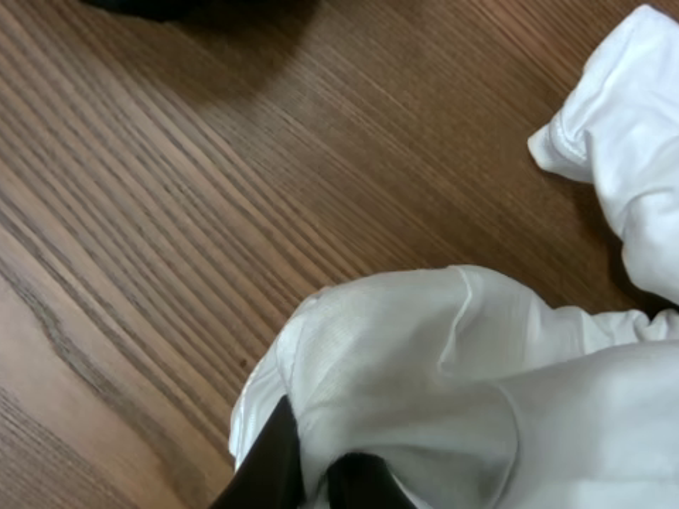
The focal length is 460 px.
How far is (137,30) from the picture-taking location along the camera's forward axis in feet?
0.661

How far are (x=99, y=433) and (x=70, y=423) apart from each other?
0.014 m

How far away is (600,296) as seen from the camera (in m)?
0.217

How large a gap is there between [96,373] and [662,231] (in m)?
0.240

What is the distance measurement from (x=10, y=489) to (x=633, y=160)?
302mm

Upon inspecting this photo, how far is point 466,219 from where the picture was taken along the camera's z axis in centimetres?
21.3

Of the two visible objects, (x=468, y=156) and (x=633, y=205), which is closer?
(x=633, y=205)

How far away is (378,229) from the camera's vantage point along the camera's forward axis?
21.0 centimetres

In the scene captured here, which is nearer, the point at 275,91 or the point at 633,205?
the point at 633,205

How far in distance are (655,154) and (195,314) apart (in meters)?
0.200

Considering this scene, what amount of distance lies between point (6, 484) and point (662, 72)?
329mm

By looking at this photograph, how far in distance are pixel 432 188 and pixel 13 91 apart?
194 millimetres

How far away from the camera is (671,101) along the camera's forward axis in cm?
18.5

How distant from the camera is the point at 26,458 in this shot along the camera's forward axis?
0.654 feet

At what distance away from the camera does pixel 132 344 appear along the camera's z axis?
0.202 meters

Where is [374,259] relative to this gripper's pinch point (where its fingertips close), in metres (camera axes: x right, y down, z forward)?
(0.021, -0.032, 0.115)

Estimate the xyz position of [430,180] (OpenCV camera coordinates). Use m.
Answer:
(0.041, -0.034, 0.211)

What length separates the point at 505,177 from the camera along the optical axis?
8.42 inches

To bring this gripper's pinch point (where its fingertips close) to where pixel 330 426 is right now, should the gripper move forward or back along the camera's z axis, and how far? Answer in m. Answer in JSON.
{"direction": "back", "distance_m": 0.017}

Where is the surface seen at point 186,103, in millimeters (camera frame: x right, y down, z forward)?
(-69, -68, 203)

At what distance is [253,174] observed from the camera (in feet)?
0.674

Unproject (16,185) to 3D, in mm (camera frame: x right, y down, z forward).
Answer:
(-145, -31, 198)

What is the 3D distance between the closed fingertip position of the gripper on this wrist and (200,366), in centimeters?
12.5

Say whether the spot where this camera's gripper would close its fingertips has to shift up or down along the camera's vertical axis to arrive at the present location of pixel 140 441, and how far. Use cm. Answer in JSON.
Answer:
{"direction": "down", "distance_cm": 5.1}
